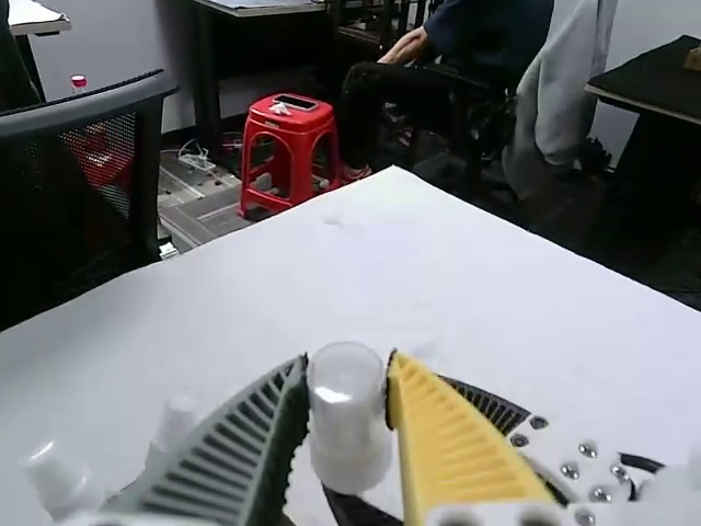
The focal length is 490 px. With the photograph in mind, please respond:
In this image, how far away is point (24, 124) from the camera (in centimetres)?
39.4

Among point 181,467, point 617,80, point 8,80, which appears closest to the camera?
point 181,467

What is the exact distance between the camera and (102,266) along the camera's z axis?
63.3 centimetres

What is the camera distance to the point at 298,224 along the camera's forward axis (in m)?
0.637

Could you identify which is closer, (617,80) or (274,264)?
(274,264)

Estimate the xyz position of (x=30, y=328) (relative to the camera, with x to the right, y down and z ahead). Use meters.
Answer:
(-0.299, 0.060, 0.460)

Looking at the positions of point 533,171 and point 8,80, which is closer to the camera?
point 8,80

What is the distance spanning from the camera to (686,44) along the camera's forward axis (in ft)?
6.113

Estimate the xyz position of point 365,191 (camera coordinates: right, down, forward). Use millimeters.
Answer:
(20, -106, 722)

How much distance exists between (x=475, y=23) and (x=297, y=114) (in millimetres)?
649

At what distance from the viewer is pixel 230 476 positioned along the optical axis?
0.274ft

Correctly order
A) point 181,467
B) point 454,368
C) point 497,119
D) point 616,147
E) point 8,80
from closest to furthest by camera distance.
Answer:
point 181,467 < point 454,368 < point 8,80 < point 497,119 < point 616,147

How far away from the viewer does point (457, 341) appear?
1.620 feet

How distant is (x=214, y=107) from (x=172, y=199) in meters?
0.489

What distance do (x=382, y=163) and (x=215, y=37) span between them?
33.91 inches

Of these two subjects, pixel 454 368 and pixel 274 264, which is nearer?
pixel 454 368

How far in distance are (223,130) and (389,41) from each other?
85.5 centimetres

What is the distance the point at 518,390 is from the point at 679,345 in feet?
0.654

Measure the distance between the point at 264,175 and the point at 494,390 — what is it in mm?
1647

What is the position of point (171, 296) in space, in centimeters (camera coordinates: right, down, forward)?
(-18.6, 3.4, 51.0)

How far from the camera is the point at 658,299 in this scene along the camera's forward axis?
57.1cm

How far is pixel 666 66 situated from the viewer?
154.9 centimetres

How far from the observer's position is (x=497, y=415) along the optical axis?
0.181 metres
